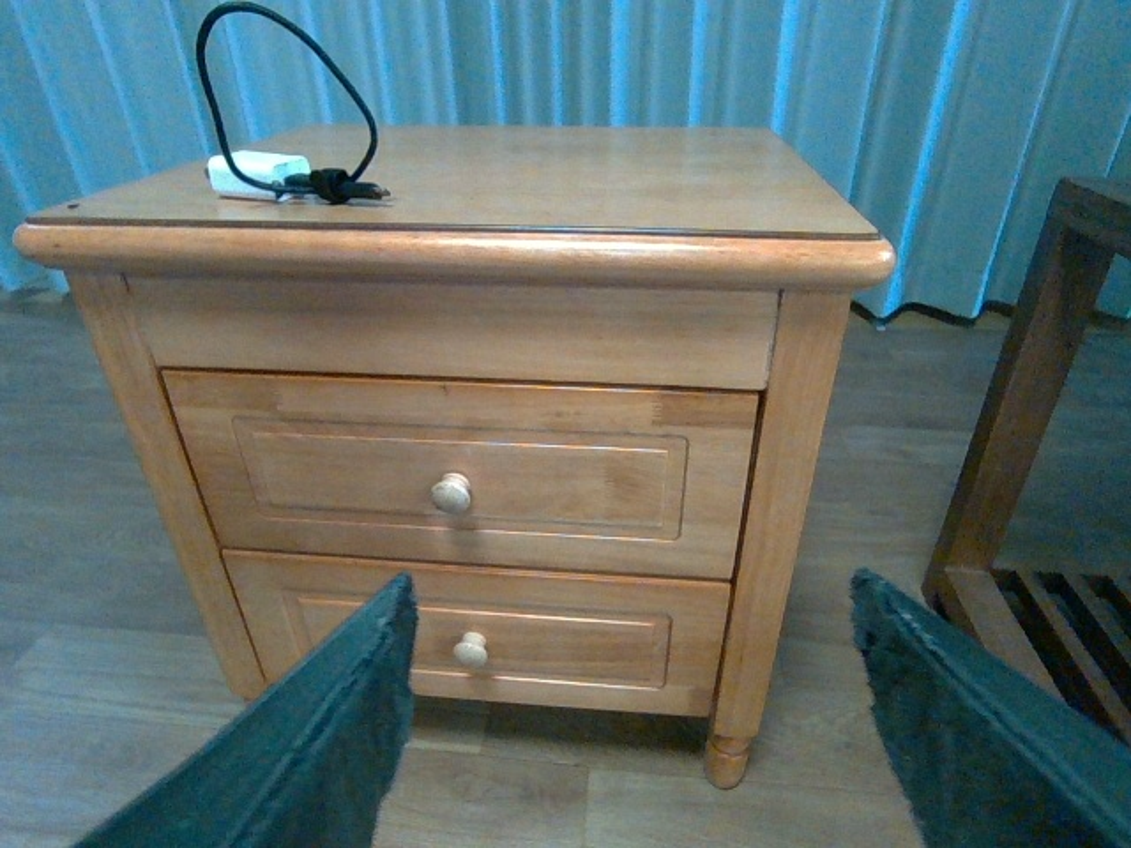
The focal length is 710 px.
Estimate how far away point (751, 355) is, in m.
0.386
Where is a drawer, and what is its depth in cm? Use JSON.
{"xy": [622, 481], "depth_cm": 44.1}
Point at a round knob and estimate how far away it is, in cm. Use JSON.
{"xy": [469, 652], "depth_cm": 51.8}
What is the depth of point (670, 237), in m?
0.357
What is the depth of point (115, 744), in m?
0.659
